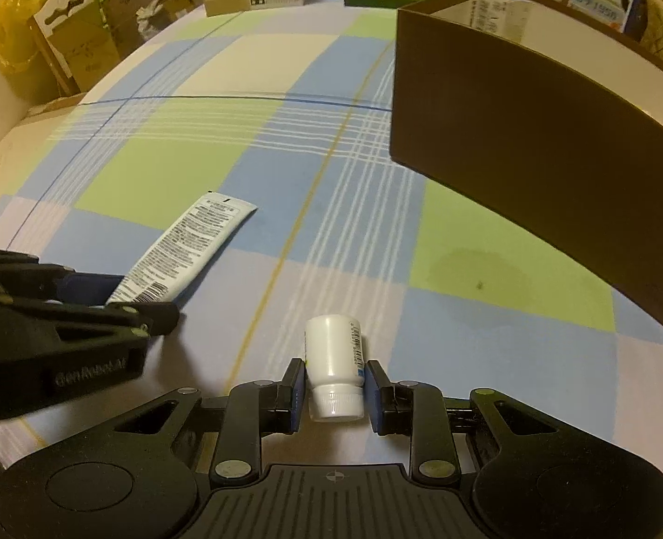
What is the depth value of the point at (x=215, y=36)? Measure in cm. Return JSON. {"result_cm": 42.9}
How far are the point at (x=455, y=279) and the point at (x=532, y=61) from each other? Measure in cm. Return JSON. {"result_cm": 13.3}
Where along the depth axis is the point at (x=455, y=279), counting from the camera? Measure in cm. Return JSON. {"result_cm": 19.8}
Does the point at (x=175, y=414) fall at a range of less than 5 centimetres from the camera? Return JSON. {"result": false}
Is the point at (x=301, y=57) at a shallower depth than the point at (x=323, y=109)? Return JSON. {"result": false}
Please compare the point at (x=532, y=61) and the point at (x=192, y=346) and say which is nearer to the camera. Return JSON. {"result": "point at (x=532, y=61)"}
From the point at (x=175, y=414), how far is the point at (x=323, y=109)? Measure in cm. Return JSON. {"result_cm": 28.8}
